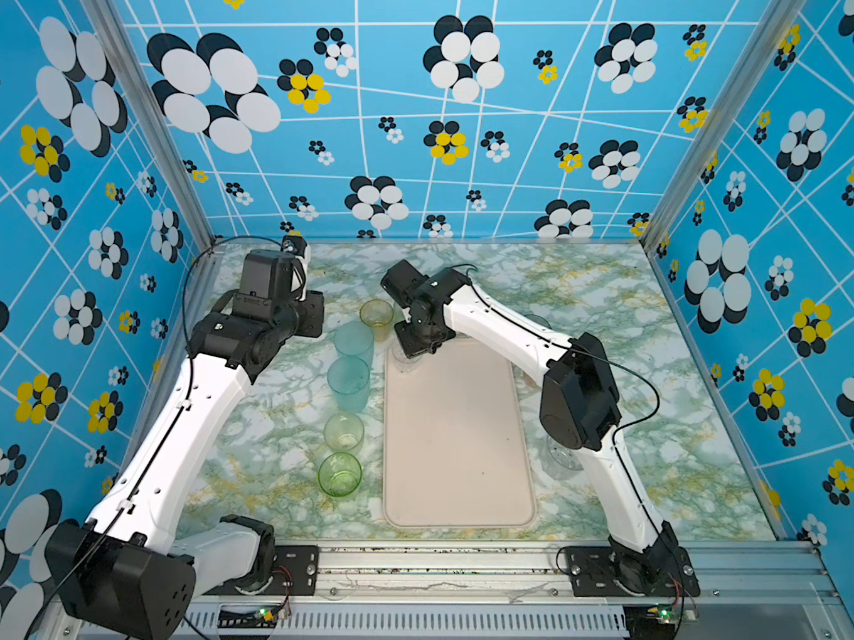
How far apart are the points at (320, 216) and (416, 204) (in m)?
0.254
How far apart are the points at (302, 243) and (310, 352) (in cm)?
40.8
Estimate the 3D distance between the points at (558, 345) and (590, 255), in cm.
70.2
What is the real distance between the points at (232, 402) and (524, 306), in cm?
77.1
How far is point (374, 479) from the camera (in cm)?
84.7
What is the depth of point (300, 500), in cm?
82.7
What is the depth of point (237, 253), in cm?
120.3
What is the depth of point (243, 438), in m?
0.902
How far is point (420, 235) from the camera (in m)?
1.273
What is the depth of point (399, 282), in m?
0.768
